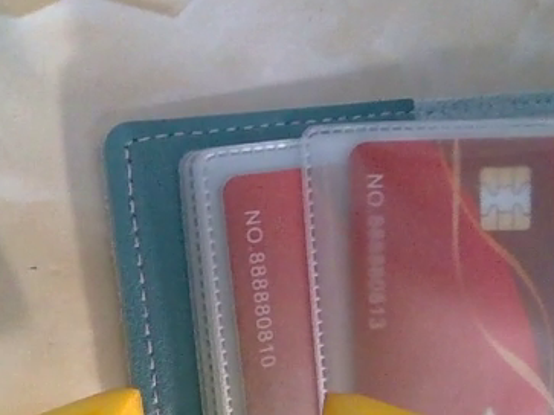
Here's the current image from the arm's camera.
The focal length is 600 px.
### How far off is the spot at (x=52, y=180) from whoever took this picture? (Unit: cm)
Looks like 9.4 cm.

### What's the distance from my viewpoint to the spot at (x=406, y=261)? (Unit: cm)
Looks like 10.7 cm.

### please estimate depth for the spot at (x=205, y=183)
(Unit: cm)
9.7 cm from the camera.

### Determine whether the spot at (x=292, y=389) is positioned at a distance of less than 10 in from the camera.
yes

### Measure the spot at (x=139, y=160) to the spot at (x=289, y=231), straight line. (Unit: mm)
Around 28 mm.

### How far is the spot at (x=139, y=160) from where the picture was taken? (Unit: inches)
About 3.8 in from the camera.

